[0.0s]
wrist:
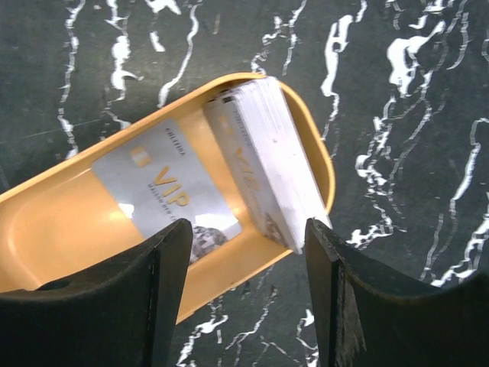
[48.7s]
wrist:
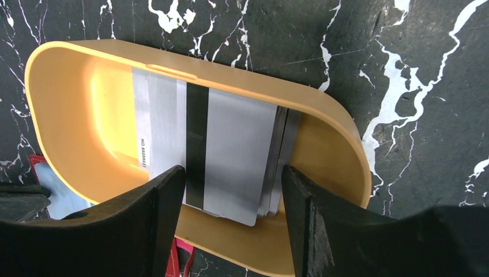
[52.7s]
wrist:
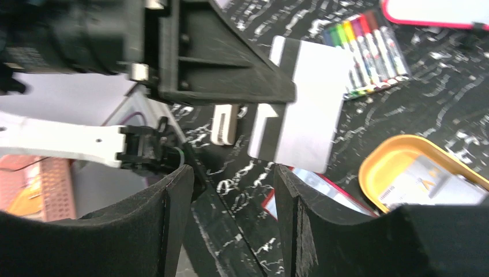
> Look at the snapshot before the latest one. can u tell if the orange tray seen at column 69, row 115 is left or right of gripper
Left.
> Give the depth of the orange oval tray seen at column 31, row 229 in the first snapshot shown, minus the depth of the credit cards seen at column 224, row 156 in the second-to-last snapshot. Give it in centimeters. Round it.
5 centimeters.
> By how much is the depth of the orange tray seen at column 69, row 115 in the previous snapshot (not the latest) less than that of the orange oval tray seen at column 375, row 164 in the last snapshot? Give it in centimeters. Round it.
18 centimeters.
